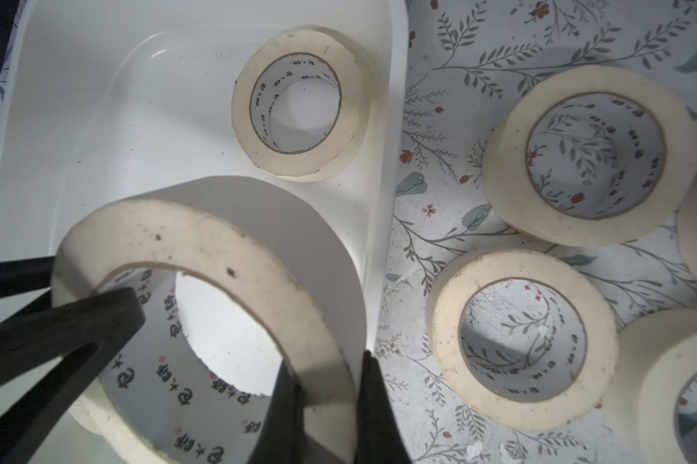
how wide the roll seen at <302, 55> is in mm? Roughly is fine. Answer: About 122 mm.
